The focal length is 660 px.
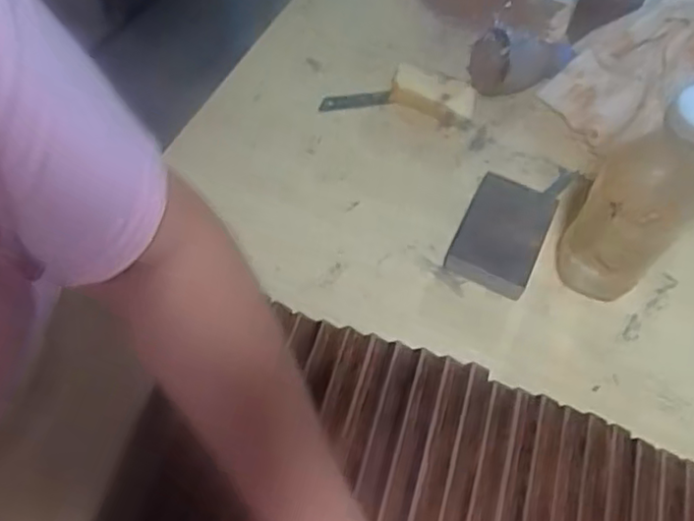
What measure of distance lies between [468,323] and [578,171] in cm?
19.9

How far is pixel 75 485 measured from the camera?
0.450m

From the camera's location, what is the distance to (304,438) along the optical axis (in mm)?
362

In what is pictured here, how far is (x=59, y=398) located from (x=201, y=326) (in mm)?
177

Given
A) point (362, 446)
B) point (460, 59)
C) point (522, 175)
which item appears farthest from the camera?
point (460, 59)

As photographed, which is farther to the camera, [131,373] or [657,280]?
[657,280]

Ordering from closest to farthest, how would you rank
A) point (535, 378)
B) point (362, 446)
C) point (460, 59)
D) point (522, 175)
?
point (362, 446), point (535, 378), point (522, 175), point (460, 59)

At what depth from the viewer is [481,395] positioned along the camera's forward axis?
0.460 meters

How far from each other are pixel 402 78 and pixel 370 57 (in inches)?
2.55

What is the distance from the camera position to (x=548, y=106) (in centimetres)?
66.9

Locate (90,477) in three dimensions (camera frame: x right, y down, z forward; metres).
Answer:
(-0.175, 0.148, 0.451)

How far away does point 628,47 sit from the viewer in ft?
2.121

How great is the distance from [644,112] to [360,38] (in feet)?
0.950

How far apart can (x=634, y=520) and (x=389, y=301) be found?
0.239 meters

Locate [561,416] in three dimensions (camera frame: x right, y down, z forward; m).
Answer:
(0.149, 0.108, 0.458)

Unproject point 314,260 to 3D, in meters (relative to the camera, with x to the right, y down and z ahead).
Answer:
(-0.029, 0.000, 0.573)

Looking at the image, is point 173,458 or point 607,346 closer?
point 173,458

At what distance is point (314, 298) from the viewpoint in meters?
0.554

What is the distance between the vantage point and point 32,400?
0.466 m

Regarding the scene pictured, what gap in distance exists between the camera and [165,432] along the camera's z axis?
454mm

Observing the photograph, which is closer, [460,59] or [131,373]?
[131,373]

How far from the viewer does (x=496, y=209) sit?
57.2cm

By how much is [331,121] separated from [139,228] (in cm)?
35.8
